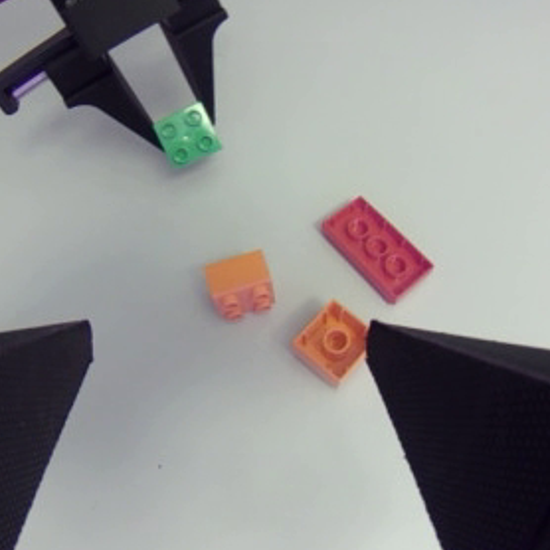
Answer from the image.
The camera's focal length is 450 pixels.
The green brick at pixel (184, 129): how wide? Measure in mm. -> 31mm.
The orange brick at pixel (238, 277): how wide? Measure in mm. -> 30mm.
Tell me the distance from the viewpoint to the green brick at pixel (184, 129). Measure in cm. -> 26.0cm.
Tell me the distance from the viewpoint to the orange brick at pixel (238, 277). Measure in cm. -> 22.7cm.
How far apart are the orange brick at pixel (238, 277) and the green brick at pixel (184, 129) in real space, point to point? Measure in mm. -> 94mm.
